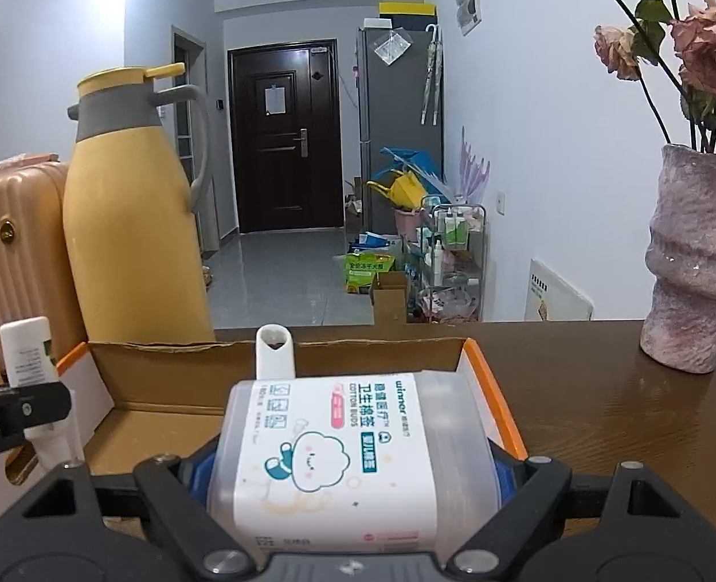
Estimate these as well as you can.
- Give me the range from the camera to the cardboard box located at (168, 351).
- Roughly 32.0 cm.
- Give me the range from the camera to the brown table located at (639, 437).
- Roughly 28.3 cm.
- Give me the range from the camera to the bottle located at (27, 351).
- Roughly 15.6 cm.
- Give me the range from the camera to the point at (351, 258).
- Roughly 270.9 cm.
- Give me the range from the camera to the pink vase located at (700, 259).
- Roughly 32.6 cm.
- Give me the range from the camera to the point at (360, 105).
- Roughly 270.0 cm.
